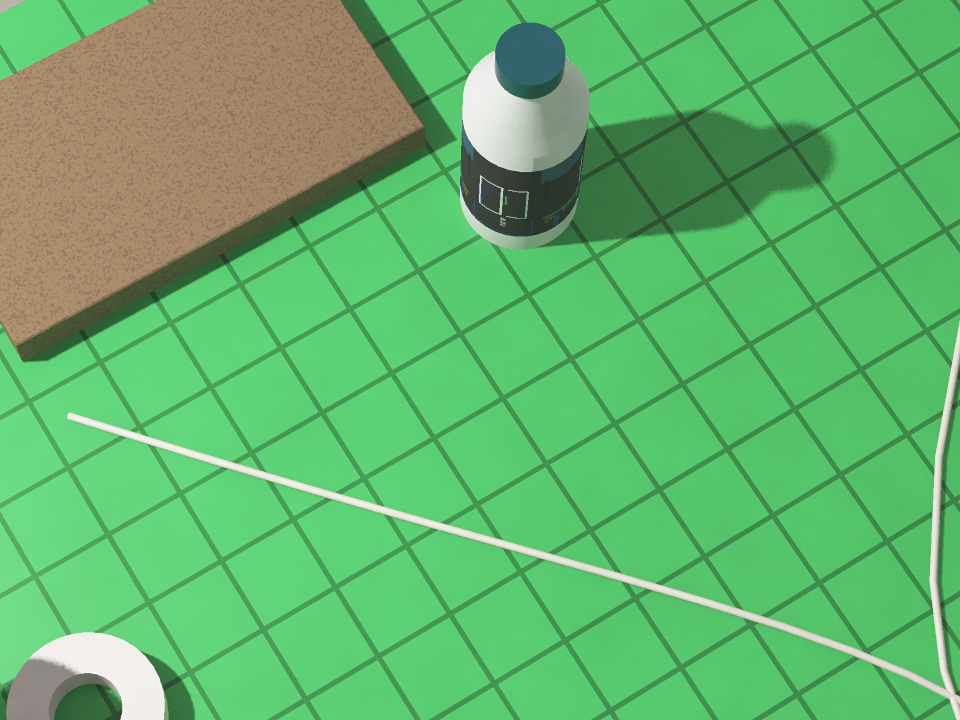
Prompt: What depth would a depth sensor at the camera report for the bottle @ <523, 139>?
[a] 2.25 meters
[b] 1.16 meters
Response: b

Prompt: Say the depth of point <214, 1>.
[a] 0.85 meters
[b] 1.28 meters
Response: b

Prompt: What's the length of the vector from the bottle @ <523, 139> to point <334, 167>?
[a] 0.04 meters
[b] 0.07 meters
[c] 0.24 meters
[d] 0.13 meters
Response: d

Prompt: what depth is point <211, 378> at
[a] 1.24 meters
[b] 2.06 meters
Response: a

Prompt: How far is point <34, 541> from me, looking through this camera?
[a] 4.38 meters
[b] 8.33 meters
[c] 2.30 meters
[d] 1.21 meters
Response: d

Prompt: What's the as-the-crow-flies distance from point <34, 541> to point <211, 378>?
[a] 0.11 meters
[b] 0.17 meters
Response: a

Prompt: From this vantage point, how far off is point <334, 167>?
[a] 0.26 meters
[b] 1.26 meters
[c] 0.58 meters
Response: b

